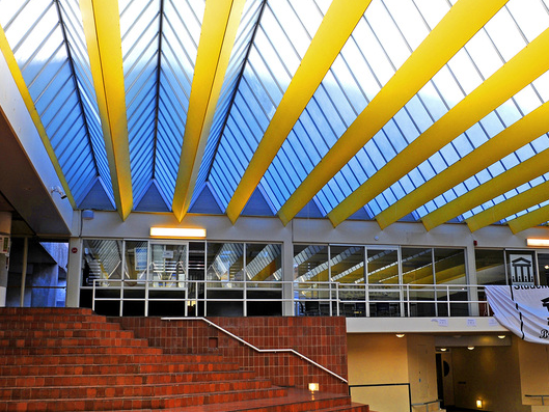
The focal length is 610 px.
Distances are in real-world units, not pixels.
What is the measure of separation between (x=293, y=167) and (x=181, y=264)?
4769 mm

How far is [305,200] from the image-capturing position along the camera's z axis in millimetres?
17014

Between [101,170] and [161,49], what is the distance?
9175 millimetres

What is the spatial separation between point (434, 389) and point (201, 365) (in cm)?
998

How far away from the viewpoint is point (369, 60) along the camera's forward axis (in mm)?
11907

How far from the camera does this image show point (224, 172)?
68.5 feet

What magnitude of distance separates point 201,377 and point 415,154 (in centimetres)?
656

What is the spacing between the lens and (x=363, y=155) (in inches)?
696

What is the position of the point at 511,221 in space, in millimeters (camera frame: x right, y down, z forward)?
(8162, 534, 20564)

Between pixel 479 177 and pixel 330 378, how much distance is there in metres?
8.21

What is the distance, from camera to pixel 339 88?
13.5 metres

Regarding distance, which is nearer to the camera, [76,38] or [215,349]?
[76,38]

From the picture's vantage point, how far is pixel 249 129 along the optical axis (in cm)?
1661

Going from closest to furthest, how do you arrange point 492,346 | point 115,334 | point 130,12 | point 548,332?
point 130,12 → point 115,334 → point 548,332 → point 492,346

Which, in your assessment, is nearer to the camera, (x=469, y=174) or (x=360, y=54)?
(x=360, y=54)

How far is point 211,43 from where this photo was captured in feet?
28.8

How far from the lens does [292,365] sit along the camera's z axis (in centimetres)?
1474

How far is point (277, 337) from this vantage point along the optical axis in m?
15.1

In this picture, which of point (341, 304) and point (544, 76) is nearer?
point (544, 76)

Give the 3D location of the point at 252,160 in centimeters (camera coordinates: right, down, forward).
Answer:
(-50, -106, 1435)

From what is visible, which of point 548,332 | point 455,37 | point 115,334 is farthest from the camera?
point 548,332

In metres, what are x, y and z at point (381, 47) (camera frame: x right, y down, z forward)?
(1.99, -2.95, 11.33)

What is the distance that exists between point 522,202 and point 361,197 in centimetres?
464
